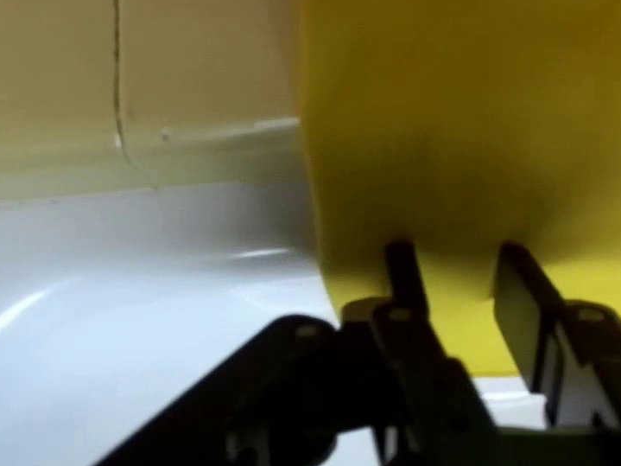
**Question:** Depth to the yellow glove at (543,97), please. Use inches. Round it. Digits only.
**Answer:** 5

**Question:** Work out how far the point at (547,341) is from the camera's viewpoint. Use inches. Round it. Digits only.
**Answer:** 5

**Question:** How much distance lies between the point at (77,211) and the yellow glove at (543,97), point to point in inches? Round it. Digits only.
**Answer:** 5

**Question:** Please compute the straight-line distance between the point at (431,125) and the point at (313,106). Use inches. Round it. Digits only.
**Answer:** 1

